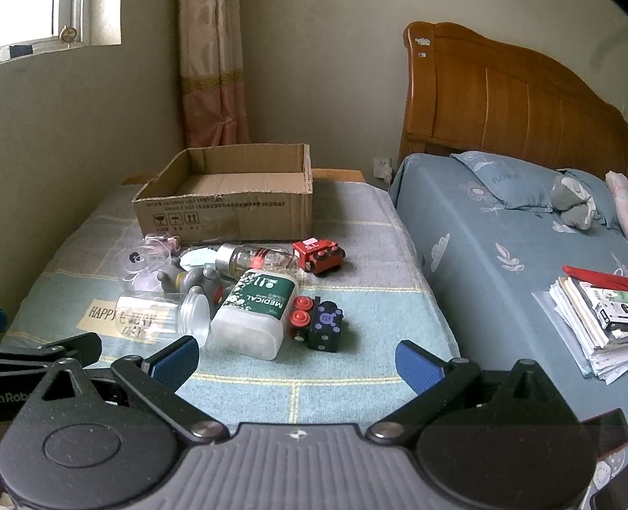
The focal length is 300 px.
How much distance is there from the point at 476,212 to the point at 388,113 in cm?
73.1

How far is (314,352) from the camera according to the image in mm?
287

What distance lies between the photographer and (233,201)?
383 mm

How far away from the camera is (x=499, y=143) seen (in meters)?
1.149

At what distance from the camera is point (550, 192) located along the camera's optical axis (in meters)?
0.868

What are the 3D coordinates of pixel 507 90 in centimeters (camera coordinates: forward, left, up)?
(104.5, -89.4, 76.4)

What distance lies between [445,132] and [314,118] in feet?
1.929

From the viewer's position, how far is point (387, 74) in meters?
1.180

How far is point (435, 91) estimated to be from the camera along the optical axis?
3.509 feet

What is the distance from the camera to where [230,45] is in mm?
851

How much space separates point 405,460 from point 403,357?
8.2 cm

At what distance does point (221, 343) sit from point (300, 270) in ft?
0.479

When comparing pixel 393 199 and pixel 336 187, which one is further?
pixel 393 199

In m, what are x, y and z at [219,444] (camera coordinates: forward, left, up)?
(0.050, 0.018, -0.038)

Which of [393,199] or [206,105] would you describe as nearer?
[206,105]

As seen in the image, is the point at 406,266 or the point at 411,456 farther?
the point at 406,266

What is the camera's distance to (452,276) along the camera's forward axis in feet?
2.482

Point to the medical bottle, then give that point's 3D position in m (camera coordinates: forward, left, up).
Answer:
[255,313], at (0.268, 0.052, -0.052)
